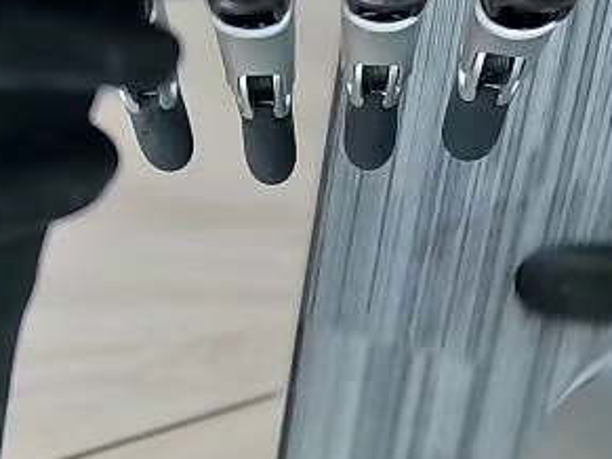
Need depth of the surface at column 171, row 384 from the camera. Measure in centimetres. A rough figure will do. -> 47 centimetres
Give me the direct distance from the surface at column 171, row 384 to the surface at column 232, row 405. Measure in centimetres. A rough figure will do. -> 10 centimetres
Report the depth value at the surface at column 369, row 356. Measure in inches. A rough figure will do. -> 26 inches
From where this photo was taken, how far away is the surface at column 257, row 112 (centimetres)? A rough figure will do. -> 18 centimetres
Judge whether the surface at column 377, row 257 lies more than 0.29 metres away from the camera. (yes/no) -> Yes
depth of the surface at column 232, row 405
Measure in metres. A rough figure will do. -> 0.55 metres
